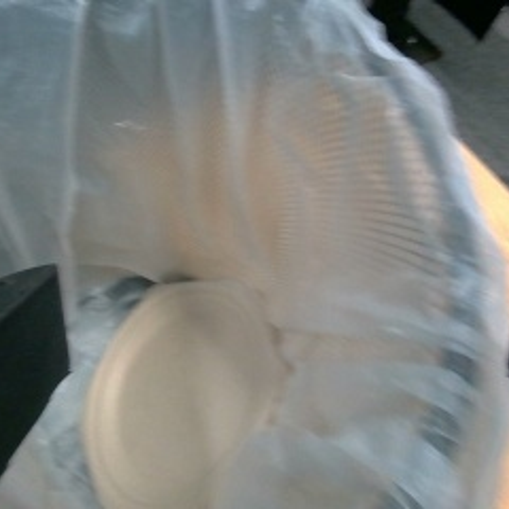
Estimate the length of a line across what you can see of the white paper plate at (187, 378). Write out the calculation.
True size ≈ 11.6 cm
Opposite edges: (109, 352), (240, 442)
Apparent size = √((240 - 109)² + (442 - 352)²) = 159 px
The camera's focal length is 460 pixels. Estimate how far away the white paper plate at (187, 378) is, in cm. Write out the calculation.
Distance = focal length × true size / apparent size = 460 × 11.6 / 159 = 33.6 cm
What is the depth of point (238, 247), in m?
0.297
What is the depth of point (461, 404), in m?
0.101
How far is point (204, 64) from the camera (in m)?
0.195
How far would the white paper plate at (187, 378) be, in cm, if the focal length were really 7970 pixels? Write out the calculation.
Distance = focal length × true size / apparent size = 7970 × 11.6 / 159 = 581.5 cm
